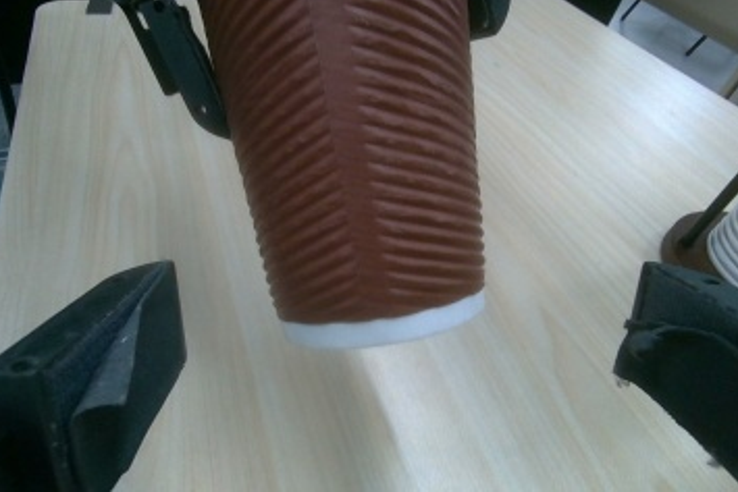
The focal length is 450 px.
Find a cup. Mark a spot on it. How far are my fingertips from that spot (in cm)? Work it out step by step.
Where the fingertips would meet: pixel (394, 269), depth ≈ 11.2 cm
Cup: pixel (366, 171), depth ≈ 9.9 cm
Forward = object depth - fingertip depth = 9.9 - 11.2 = -1.3 cm
Right of the fingertips ≈ -0.7 cm
Down from the fingertips ≈ -2.2 cm
Distance = √(forward² + right² + down²) = √((-1.3)² + (-0.7)² + (-2.2)²) = 2.6 cm
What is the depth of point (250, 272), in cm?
23.0
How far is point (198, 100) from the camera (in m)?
0.123
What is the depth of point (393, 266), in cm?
10.3
